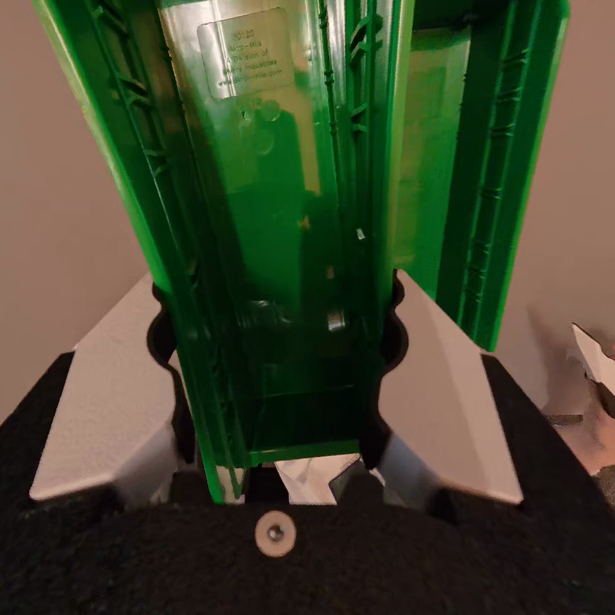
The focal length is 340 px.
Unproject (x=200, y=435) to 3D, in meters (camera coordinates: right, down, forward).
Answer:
(-0.050, 0.059, 0.151)

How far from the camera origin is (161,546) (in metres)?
0.047

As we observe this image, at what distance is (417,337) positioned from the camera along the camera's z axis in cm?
9.8

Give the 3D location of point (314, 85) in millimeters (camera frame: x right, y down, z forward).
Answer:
(3, -112, 169)

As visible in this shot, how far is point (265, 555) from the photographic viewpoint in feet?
0.158

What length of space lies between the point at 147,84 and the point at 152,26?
3.5 centimetres

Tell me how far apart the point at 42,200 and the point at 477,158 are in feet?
1.576

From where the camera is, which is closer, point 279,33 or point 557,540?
point 557,540

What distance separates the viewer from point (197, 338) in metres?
0.147

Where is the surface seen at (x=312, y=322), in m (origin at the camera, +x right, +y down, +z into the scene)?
(0.002, 0.010, 0.225)

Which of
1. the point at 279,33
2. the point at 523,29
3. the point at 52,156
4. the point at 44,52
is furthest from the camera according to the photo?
the point at 52,156

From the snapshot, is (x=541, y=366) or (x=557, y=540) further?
(x=541, y=366)

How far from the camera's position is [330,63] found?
0.540 ft

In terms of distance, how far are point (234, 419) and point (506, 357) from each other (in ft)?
1.561

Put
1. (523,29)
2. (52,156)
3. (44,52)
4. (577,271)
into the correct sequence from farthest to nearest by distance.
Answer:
(577,271), (52,156), (44,52), (523,29)

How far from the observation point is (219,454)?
0.166 metres

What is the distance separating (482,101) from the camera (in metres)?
0.297

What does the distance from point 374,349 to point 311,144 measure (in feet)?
0.372

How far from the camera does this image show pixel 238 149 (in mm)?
180

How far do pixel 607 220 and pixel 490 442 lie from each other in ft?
1.694

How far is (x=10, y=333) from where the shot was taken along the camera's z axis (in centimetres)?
45.5

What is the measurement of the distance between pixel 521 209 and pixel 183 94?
252 mm

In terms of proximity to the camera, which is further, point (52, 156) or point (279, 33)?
point (52, 156)
